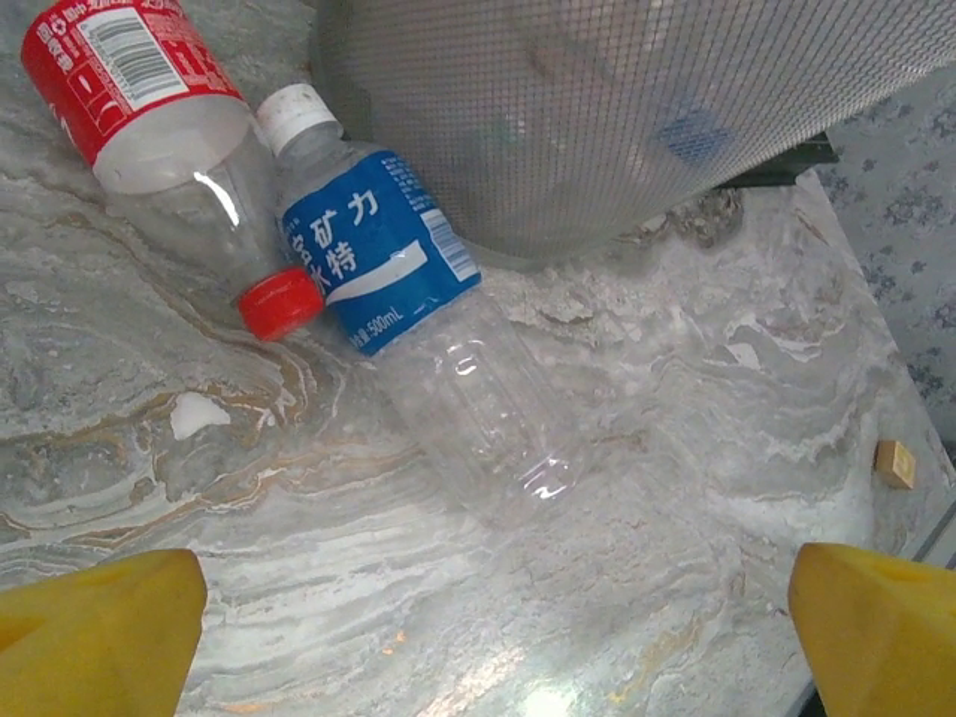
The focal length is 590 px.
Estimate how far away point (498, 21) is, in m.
0.210
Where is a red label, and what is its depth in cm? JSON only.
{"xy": [105, 60], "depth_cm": 19.8}
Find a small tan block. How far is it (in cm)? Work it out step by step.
Pixel: (894, 466)
Endpoints: (893, 486), (898, 443)
Size in pixels = sqrt((898 - 893)^2 + (486 - 443)^2) = 43 px
True size: about 3.5 cm
Depth = focal length * true size / size in pixels = 590 * 3.5 / 43 = 48.0 cm
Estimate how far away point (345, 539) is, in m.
0.252
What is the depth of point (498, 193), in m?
0.281
